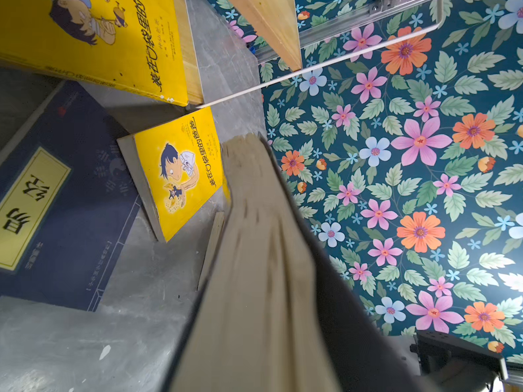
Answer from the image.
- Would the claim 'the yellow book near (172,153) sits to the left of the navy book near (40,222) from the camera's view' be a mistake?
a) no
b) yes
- b) yes
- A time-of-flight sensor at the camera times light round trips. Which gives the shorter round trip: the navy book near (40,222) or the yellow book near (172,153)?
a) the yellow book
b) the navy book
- b) the navy book
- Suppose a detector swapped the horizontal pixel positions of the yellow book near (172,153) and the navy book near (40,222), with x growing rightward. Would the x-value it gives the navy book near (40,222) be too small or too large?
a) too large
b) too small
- a) too large
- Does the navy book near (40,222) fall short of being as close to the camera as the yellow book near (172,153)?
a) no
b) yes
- a) no
